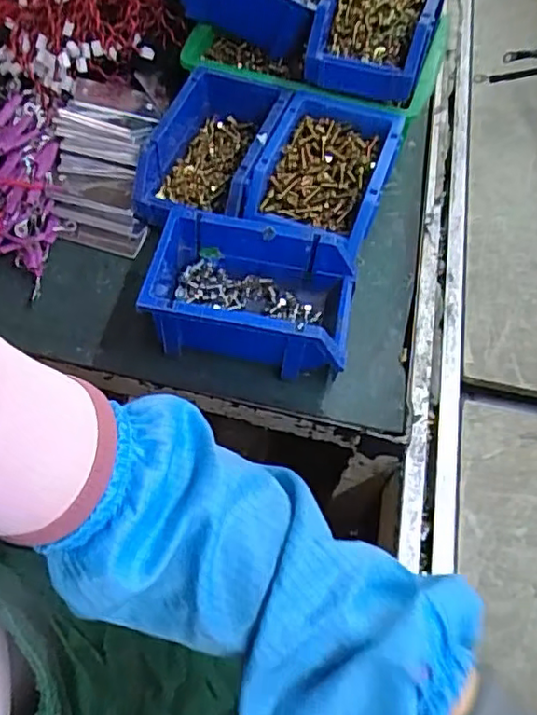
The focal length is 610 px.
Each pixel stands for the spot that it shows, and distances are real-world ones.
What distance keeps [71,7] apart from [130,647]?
59.8 cm

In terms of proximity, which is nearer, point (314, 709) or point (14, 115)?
point (314, 709)

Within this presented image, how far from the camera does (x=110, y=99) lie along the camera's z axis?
62.3cm

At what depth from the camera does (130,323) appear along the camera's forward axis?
0.51m

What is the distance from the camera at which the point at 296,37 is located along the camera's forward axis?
64.1 cm

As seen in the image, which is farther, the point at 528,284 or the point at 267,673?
the point at 528,284

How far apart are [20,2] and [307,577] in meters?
0.66

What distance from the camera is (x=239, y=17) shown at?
625 millimetres

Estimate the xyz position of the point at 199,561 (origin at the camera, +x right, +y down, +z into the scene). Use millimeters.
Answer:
(-34, 99, 300)

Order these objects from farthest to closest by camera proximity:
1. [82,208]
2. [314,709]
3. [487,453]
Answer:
[82,208] → [487,453] → [314,709]

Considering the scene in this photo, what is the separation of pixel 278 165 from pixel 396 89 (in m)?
0.14

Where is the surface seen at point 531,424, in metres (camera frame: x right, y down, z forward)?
(0.216, 0.054, 0.530)

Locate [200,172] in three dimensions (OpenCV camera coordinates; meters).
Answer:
(-0.066, -0.180, 0.583)

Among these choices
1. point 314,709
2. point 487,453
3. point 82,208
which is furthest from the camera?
point 82,208

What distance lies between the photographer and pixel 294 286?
1.761 ft

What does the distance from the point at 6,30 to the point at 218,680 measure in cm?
67.4

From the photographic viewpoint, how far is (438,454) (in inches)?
20.02

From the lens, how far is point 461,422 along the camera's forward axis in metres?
0.52

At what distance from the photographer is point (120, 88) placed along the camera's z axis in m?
0.63

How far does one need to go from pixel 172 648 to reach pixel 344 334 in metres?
0.29

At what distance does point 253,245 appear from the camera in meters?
0.51

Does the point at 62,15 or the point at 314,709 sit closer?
the point at 314,709

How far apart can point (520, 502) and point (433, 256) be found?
245mm
